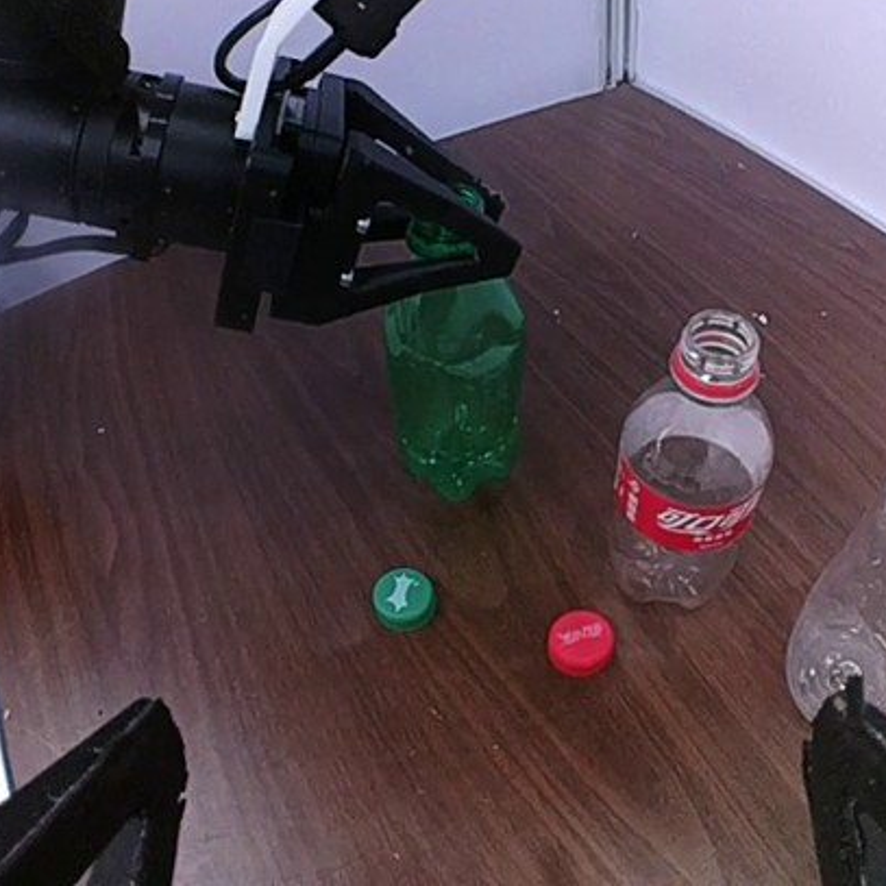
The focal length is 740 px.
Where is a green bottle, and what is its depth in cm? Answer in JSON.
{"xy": [458, 342], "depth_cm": 29.2}
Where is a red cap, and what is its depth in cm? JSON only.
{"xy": [584, 636], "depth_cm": 31.6}
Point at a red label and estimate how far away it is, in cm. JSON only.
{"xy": [671, 525], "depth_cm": 27.6}
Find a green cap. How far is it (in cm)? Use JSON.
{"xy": [403, 593], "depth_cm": 33.8}
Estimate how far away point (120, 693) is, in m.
0.312
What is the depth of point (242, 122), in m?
0.208
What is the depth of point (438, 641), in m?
0.332
